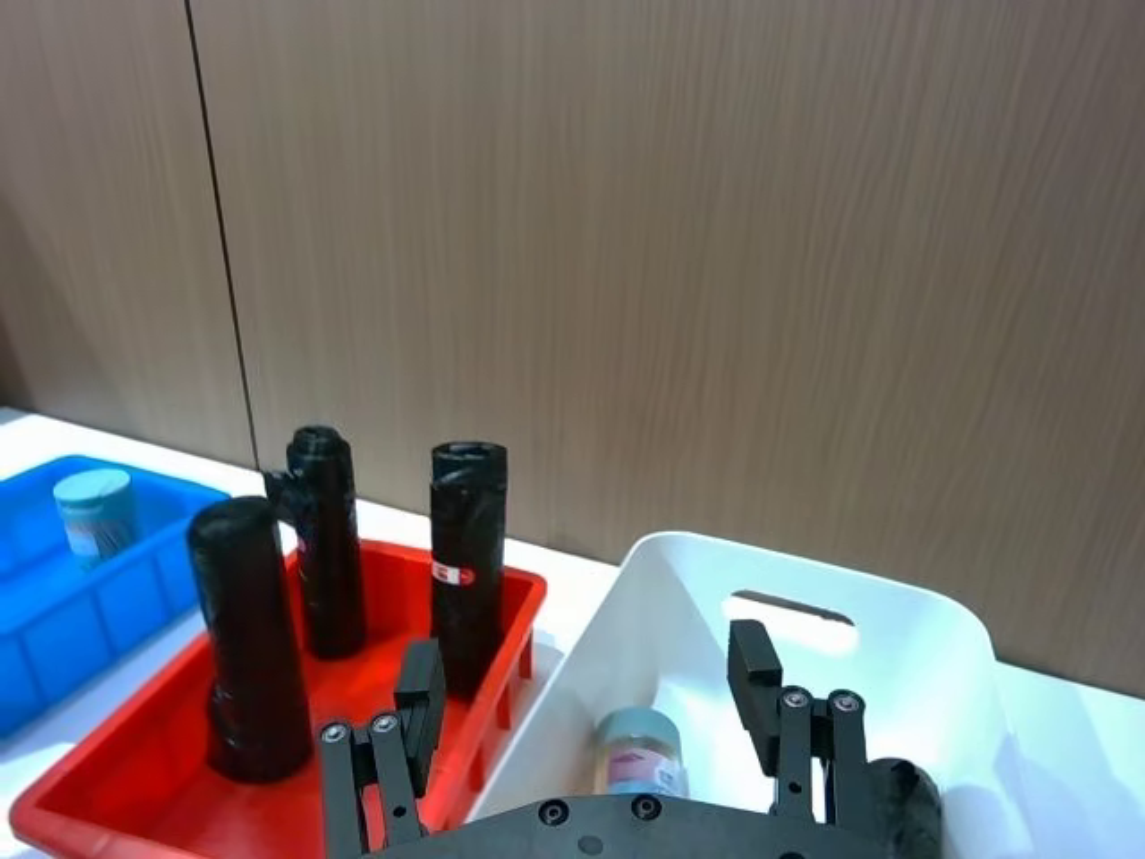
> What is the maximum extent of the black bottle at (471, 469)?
Lengthwise, the black bottle at (471, 469) comes in at around 6.3 in.
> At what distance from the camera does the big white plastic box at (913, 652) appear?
The big white plastic box at (913, 652) has a depth from the camera of 16.3 in.
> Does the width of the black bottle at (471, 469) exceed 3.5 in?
no
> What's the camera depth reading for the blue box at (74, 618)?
The distance between the lens and the blue box at (74, 618) is 17.1 in.
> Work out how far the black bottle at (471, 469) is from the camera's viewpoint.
The black bottle at (471, 469) has a depth from the camera of 16.2 in.
